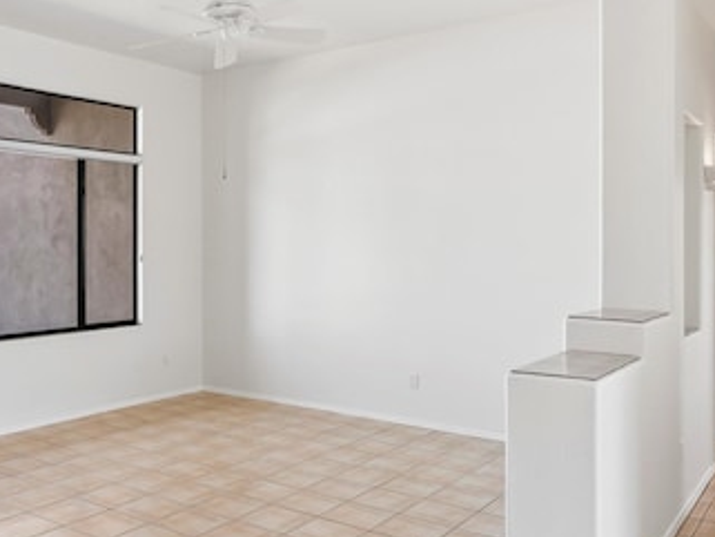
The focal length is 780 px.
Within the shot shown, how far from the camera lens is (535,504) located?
2991 mm

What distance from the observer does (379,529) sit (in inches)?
156

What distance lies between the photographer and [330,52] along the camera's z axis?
6.51 metres

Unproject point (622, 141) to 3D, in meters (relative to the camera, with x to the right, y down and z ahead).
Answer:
(1.27, -0.62, 4.10)

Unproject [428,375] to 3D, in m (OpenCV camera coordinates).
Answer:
(0.51, 0.81, 6.12)

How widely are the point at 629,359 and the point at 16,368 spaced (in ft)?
13.9

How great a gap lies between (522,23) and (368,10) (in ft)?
3.61

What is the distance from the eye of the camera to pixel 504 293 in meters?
5.83

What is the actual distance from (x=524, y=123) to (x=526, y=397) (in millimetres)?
3140

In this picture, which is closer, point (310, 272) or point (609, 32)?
point (609, 32)

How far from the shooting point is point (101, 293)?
6.44m

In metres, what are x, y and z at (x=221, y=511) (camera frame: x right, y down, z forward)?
(-0.73, 1.28, 4.10)

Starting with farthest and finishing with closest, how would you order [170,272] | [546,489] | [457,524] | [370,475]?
[170,272] > [370,475] > [457,524] > [546,489]

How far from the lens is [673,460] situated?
4.07 metres

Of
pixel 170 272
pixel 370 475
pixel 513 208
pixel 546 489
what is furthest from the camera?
pixel 170 272

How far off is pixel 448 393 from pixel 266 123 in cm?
279

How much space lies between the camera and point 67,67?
5953mm

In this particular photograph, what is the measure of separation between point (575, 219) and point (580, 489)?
2.97m

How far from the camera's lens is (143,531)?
12.3 ft

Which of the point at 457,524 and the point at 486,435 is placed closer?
the point at 457,524

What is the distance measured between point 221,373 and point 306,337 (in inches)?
42.2

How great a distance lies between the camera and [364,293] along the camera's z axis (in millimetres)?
6401
